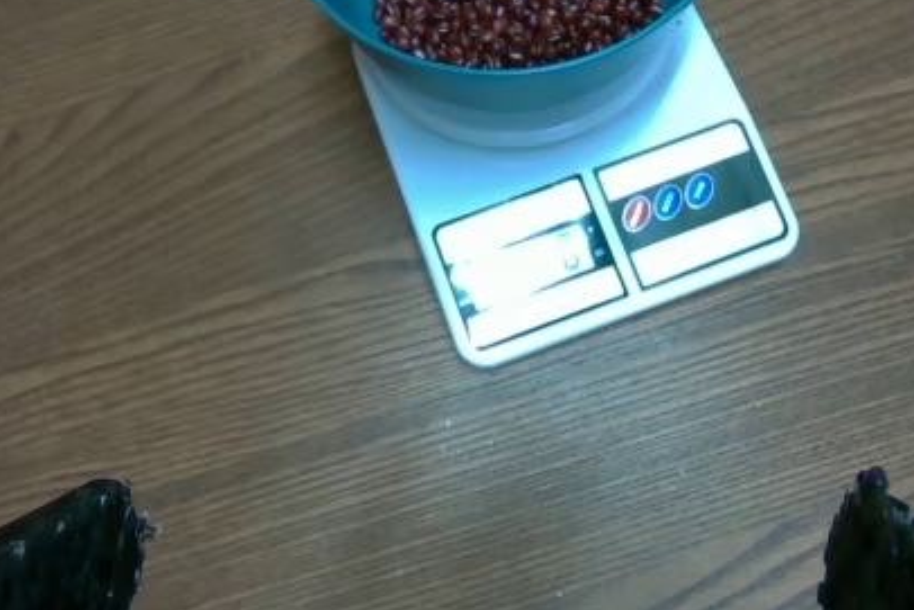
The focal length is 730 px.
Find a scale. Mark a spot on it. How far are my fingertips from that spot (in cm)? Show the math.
Where the fingertips would meet: at (489, 524), depth: about 9.5 cm
Scale: at (590, 210), depth: about 30.8 cm
Ahead = object depth - fingertip depth = 30.8 - 9.5 = 21.3 cm
Right of the fingertips: about 4.1 cm
Down from the fingertips: about -5.7 cm
Total distance = sqrt(ahead^2 + right^2 + down^2) = sqrt(21.3^2 + 4.1^2 + (-5.7)^2) = 22.4 cm
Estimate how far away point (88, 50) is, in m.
0.368
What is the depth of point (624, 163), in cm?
31.1
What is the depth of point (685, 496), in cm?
29.3
